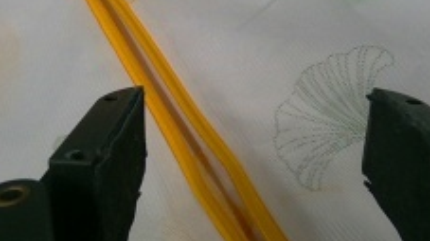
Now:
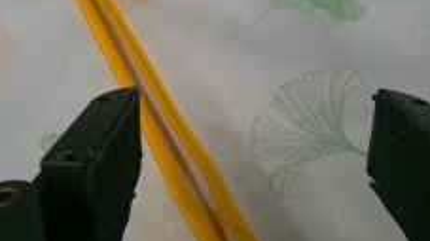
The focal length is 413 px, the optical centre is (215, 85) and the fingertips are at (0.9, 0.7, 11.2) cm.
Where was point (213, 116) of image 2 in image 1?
[232, 107]
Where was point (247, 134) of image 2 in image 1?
[270, 124]
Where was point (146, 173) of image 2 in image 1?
[165, 171]
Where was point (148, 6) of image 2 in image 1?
out of view
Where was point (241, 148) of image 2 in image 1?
[265, 140]
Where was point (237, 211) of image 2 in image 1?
[265, 208]
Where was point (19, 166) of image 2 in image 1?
[33, 168]
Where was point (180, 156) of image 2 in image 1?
[200, 152]
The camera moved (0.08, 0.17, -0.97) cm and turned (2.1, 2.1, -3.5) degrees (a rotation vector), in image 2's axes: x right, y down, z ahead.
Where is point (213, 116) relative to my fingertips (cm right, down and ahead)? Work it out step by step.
In image 1: (232, 107)
Lens distortion: small
Without the rotation = (232, 107) rotated by (-2.1, -2.1, 3.5) degrees = (215, 123)
Parallax in y = 123 - 116 = 7 px, too small to triangulate
Depth by eye ≈ 15.5 cm
Right of the camera = (x - centre x) · depth / focal length = (213 - 215) · 15.5 / 413 = -0.1 cm
Down from the camera = (y - centre y) · depth / focal length = (116 - 85) · 15.5 / 413 = 1.2 cm
From the fingertips = (right, down, depth) - fingertips = (-0.1, 1.2, 15.5) - (0.9, 0.7, 11.2) = (-1.0, 0.5, 4.3) cm
Would the fingertips close on that exact spot? no
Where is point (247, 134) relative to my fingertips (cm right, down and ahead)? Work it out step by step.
In image 1: (270, 124)
Lens distortion: small
Without the rotation = (270, 124) rotated by (-2.1, -2.1, 3.5) degrees = (252, 142)
Parallax in y = 142 - 134 = 8 px, too small to triangulate
Depth by eye ≈ 15.1 cm
Right of the camera = (x - centre x) · depth / focal length = (247 - 215) · 15.1 / 413 = 1.2 cm
Down from the camera = (y - centre y) · depth / focal length = (134 - 85) · 15.1 / 413 = 1.8 cm
From the fingertips = (right, down, depth) - fingertips = (1.2, 1.8, 15.1) - (0.9, 0.7, 11.2) = (0.3, 1.1, 3.9) cm
Would the fingertips close on that exact spot? no
